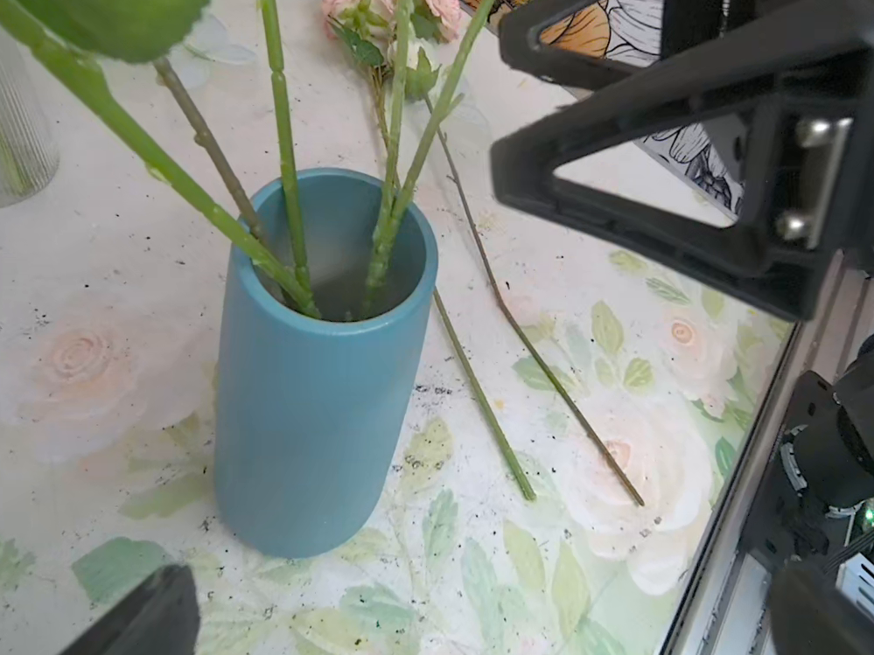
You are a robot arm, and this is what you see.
The forward offset of the blue vase located at (317, 380) from the gripper's fingertips along the gripper's pointing direction is 10.3 cm.
The blue vase located at (317, 380) is positioned to the gripper's left.
